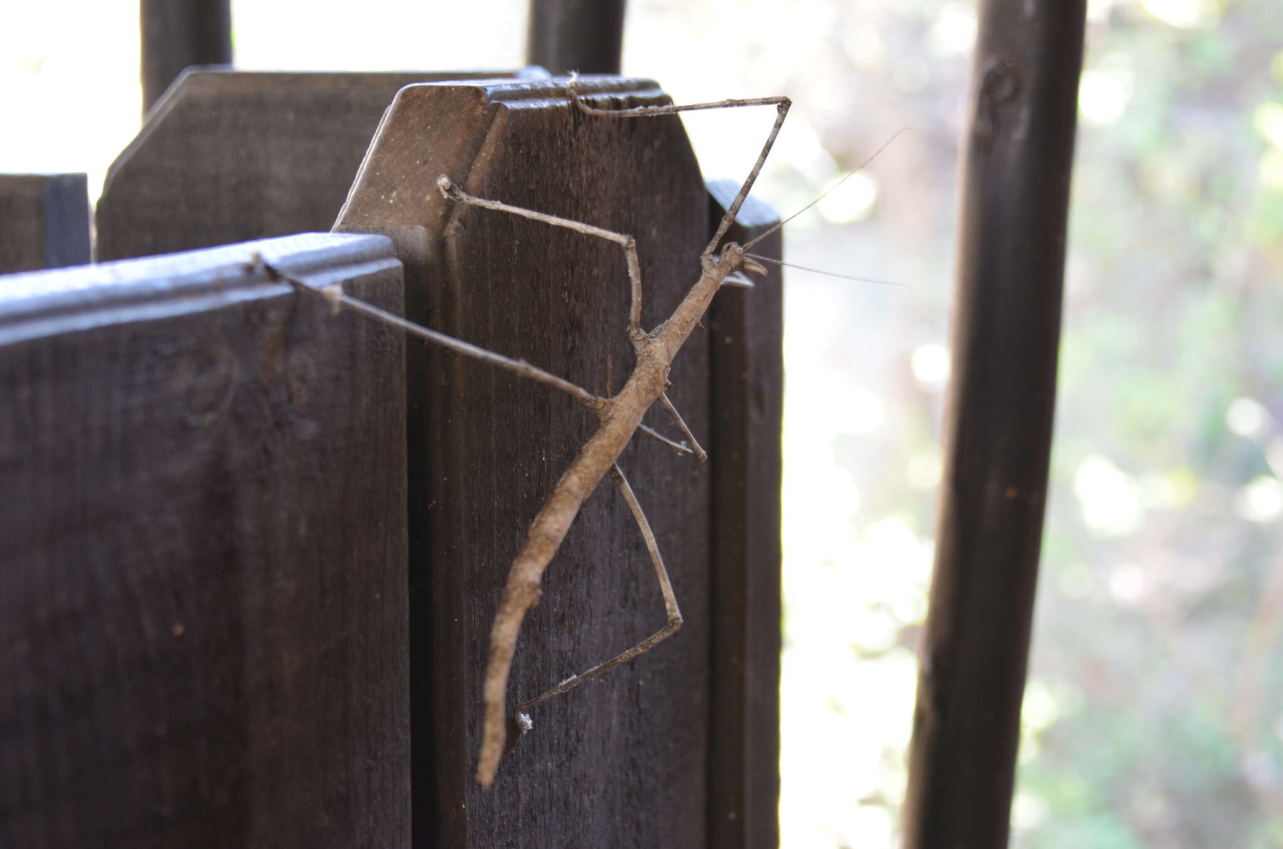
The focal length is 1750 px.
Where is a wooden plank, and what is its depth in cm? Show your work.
Pixel: (247, 158)
Edges: (100, 220), (539, 69)
Apparent span = √((539 - 100)² + (220 - 69)²) = 464 px
True span ≈ 10.4 cm
Depth = focal length × true span / apparent span = 1750 × 10.4 / 464 = 39.2 cm
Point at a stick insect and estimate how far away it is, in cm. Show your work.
Pixel: (608, 414)
Edges: (485, 784), (680, 107)
Apparent span = √((680 - 485)² + (784 - 107)²) = 705 px
True span ≈ 13.0 cm
Depth = focal length × true span / apparent span = 1750 × 13.0 / 705 = 32.3 cm
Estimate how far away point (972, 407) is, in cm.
46.9
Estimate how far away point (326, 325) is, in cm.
27.0
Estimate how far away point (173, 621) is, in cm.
25.2
